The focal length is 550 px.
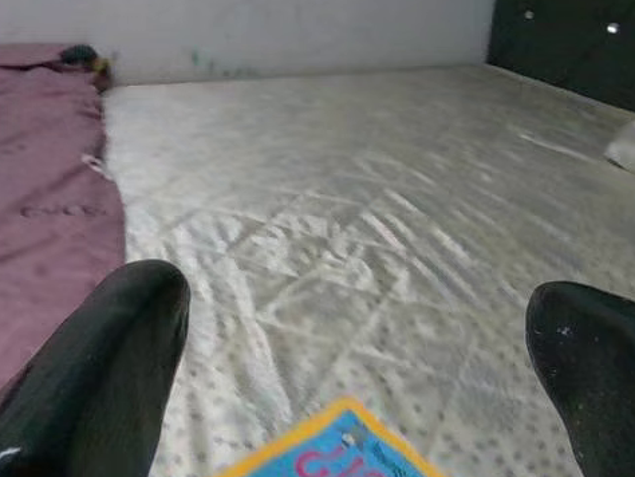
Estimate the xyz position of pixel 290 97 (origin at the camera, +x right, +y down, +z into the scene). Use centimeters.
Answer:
(-6.5, -32.7, 126.8)

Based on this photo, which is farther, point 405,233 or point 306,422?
point 405,233

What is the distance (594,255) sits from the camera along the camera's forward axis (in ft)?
2.12

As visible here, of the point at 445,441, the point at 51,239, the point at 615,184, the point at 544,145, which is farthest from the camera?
the point at 544,145

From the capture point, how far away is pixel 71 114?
0.97 m

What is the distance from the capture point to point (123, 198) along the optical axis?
0.75 metres

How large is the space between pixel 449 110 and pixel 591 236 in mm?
589

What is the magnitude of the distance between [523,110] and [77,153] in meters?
0.93

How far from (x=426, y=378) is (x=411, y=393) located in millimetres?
22

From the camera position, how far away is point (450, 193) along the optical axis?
2.618 ft

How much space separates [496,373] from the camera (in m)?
0.46

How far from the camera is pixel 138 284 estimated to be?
8.7cm

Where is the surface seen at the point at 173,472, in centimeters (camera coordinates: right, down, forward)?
(-10.0, 16.1, 36.9)

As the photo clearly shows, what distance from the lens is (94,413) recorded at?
0.06 meters

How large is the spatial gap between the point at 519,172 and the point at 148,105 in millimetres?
765

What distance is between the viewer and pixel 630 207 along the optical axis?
787mm

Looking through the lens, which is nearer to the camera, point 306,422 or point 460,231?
point 306,422

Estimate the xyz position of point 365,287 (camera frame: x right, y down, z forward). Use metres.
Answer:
(0.050, 0.052, 0.575)

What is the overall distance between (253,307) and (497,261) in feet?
0.95

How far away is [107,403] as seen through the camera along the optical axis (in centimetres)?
6.7

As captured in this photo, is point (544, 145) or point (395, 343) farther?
point (544, 145)

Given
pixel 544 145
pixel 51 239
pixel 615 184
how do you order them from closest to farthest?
pixel 51 239 → pixel 615 184 → pixel 544 145

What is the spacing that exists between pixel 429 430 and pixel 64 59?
109.9 centimetres
